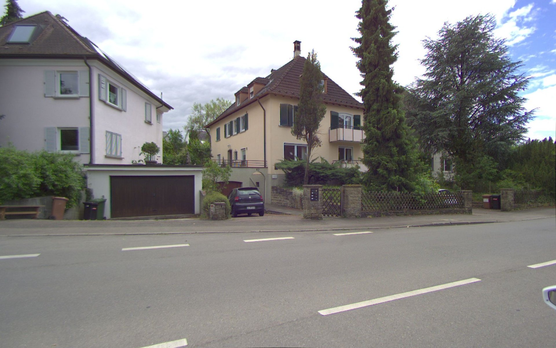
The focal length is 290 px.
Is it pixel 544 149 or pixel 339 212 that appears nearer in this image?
pixel 339 212

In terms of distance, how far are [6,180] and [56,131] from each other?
5.67 meters

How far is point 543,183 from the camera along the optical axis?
63.2 ft

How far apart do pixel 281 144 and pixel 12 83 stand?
1544 cm

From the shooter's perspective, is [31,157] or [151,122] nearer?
[31,157]

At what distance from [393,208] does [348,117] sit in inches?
540

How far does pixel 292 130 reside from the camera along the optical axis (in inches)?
719

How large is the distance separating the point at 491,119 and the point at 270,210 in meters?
18.9

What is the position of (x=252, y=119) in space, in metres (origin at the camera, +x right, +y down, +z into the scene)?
(-2.28, -4.38, 23.20)

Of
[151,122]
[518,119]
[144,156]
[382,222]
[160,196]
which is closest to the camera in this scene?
[382,222]

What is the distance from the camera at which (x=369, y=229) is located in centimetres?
952

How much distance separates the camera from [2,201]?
32.8ft

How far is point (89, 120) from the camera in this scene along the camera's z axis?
47.9 feet

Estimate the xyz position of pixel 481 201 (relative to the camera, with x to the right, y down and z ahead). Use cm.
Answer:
(1363, 169, 1933)

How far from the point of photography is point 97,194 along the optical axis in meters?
14.4

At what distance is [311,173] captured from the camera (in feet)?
70.4

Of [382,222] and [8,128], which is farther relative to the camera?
[8,128]

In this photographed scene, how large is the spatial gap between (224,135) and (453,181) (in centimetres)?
2071

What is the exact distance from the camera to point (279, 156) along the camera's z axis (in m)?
21.2

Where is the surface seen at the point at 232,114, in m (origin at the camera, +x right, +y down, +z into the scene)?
(-4.47, -5.54, 26.82)

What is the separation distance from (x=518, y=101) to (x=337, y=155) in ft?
51.5

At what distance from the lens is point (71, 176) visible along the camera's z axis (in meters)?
12.2

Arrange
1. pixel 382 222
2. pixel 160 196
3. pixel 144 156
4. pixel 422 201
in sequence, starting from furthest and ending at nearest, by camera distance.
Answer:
pixel 144 156 > pixel 160 196 > pixel 422 201 > pixel 382 222
